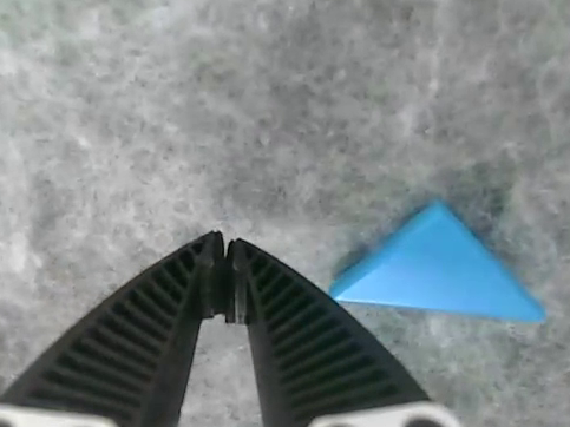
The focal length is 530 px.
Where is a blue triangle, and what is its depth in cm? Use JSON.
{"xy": [431, 273], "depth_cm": 12.0}
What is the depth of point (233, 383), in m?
0.144
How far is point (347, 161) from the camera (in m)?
0.126
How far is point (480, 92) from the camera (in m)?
0.118
